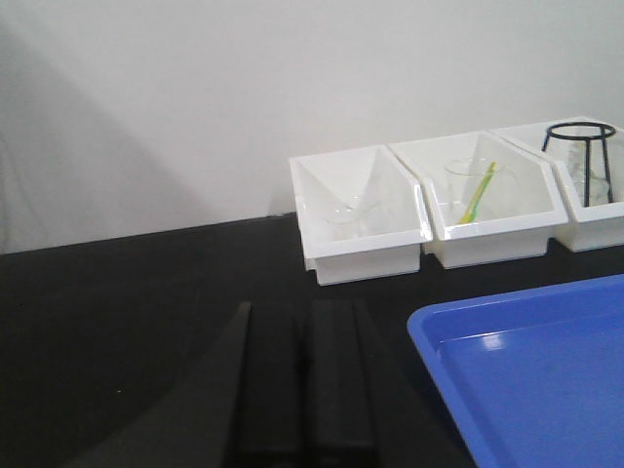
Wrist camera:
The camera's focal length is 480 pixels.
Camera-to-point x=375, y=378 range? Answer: about 8.5 cm
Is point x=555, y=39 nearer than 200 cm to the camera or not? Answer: yep
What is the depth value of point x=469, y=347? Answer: about 45.8 cm
